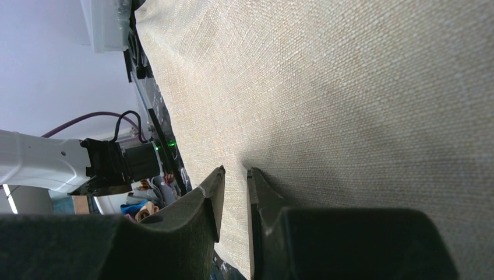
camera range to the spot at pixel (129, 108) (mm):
700
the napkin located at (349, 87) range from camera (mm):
74
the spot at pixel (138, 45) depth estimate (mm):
394
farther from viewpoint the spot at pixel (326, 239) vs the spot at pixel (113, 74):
spot at pixel (113, 74)
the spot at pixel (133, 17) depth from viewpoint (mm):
343
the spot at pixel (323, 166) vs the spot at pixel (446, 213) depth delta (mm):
32
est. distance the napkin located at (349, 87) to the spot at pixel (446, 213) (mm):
40
